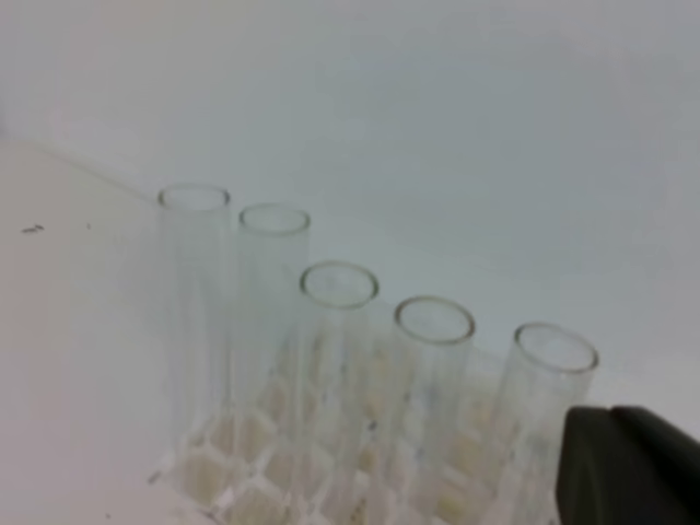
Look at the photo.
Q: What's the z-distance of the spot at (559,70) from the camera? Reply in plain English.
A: The z-distance from the camera to the spot at (559,70) is 0.285 m.
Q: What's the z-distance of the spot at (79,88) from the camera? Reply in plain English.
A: The z-distance from the camera to the spot at (79,88) is 0.439 m.
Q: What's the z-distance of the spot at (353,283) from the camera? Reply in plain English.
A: The z-distance from the camera to the spot at (353,283) is 0.389 m.
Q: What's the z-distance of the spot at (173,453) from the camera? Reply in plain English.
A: The z-distance from the camera to the spot at (173,453) is 0.276 m.
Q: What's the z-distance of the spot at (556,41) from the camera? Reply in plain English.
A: The z-distance from the camera to the spot at (556,41) is 0.281 m.
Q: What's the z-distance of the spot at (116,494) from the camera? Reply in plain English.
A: The z-distance from the camera to the spot at (116,494) is 0.254 m.
